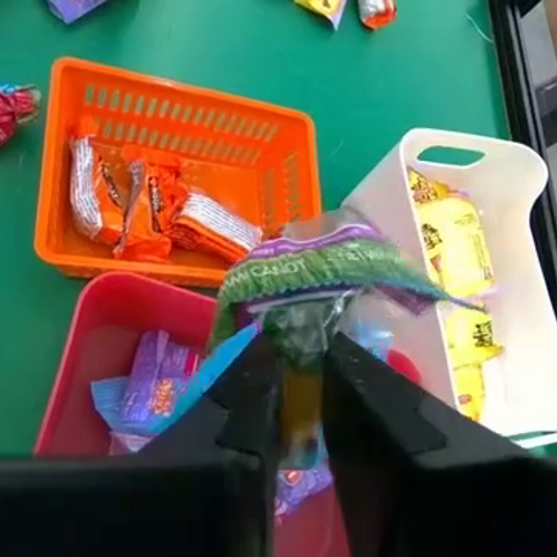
Is the purple-and-green wrapped candy at 330,271 more than 9.4 millimeters distant from the gripper fingertips along a straight line?
(A) No (B) Yes
Answer: (B)
For the purple-and-green wrapped candy at 330,271, the stationary target, which direction must the red bin at 98,336 be moved horizontally in the image?
(A) left (B) right
Answer: (B)
If someone dragged the red bin at 98,336 to the purple-and-green wrapped candy at 330,271, would that drag bring the object closer to the camera or farther from it?
(A) closer (B) farther
Answer: (A)
